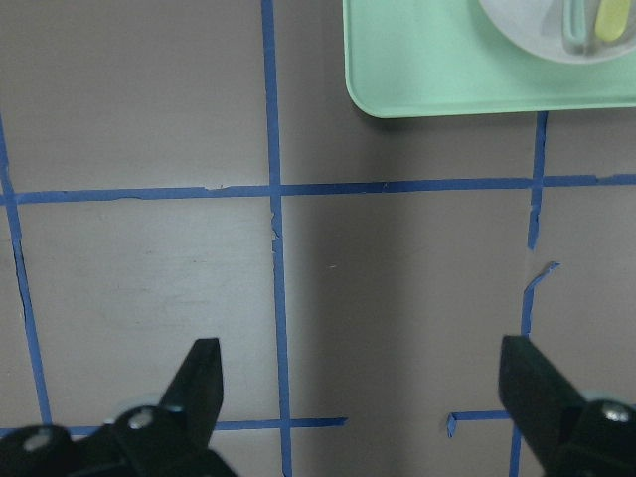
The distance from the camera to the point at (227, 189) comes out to 42 cm.
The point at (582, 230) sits 44 cm from the camera.
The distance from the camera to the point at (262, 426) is 47 cm.
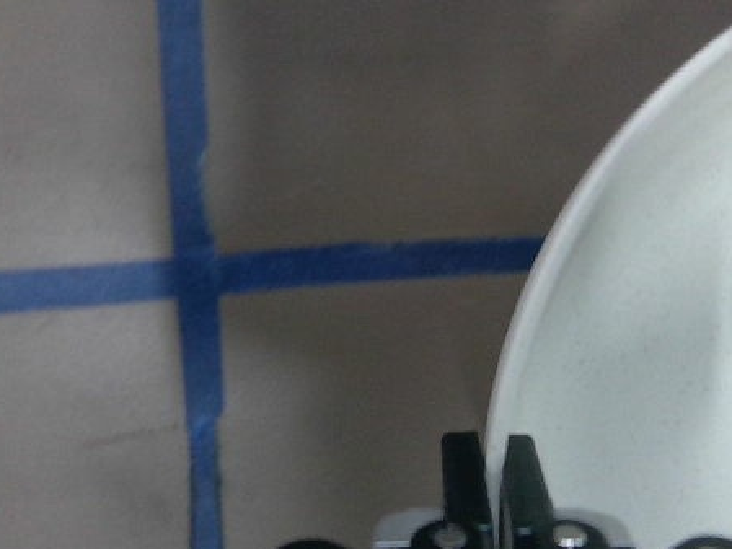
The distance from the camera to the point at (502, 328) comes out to 22 cm.
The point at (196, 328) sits 20 cm from the camera.
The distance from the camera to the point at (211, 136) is 19 cm.
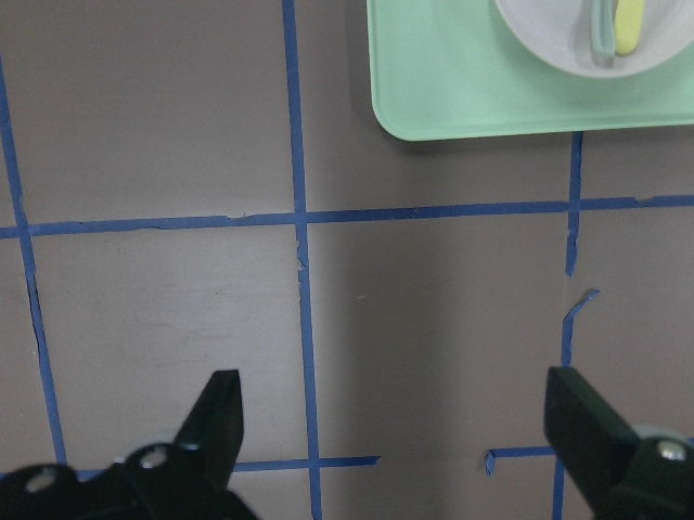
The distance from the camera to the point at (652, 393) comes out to 48 cm.
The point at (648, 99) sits 43 cm from the camera.
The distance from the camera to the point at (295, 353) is 46 cm.
